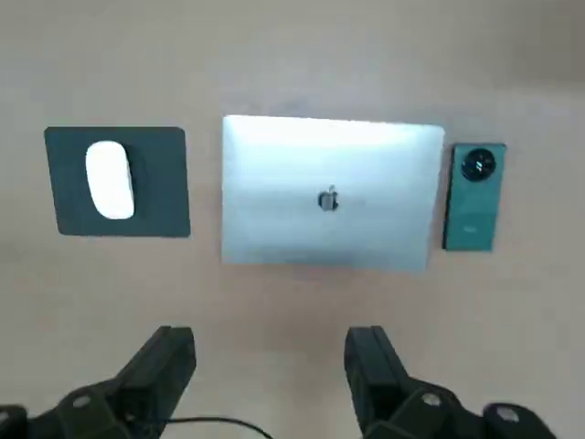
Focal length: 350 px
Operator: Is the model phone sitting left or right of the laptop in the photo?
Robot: right
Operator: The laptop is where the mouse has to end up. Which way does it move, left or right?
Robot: right
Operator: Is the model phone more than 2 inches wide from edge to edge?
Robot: Yes
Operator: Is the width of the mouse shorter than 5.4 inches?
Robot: Yes
